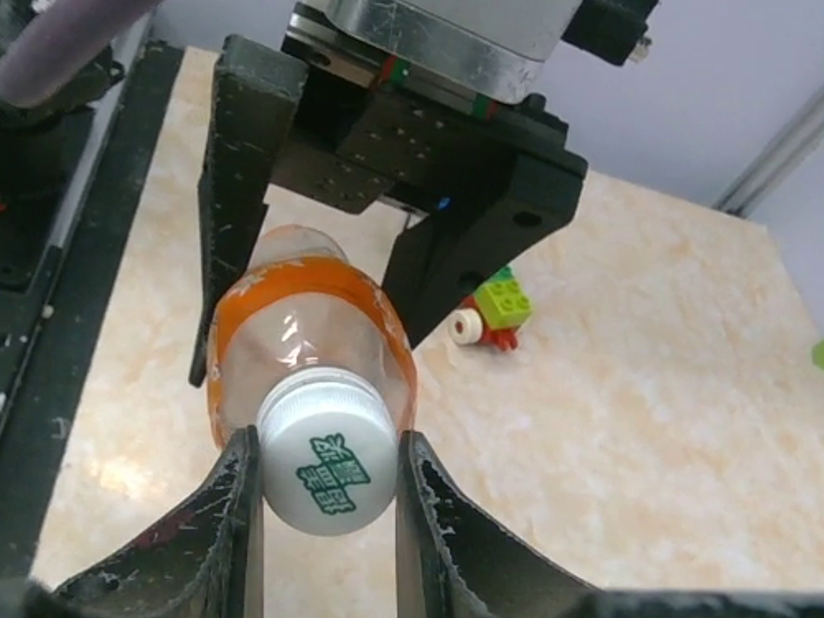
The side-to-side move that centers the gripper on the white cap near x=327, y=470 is 0.002 meters left.
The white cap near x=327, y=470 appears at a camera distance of 0.138 meters.
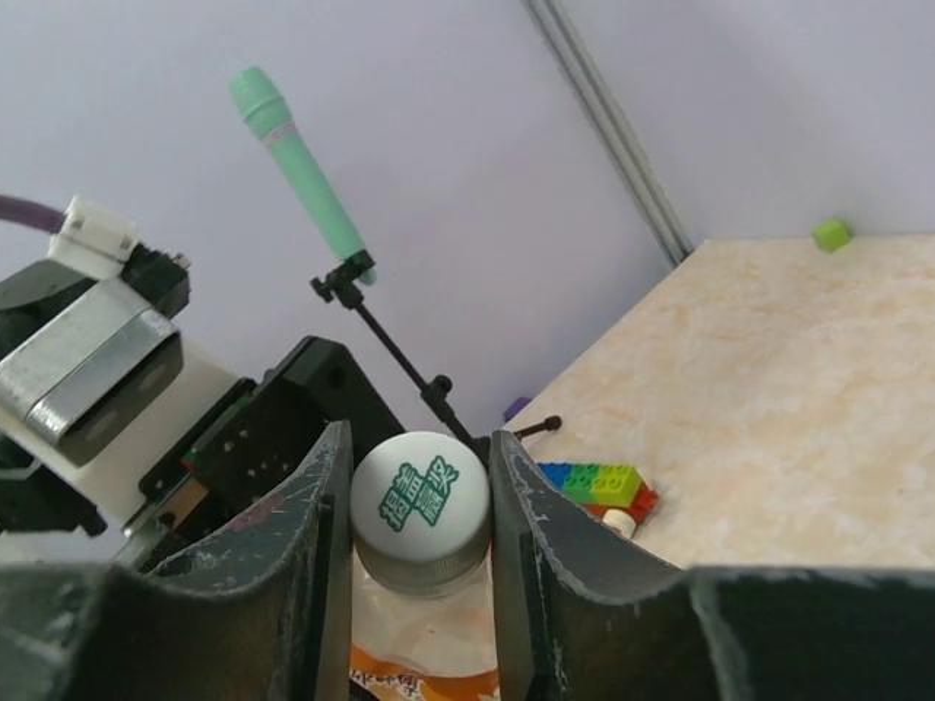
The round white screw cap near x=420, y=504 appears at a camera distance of 0.122 meters.
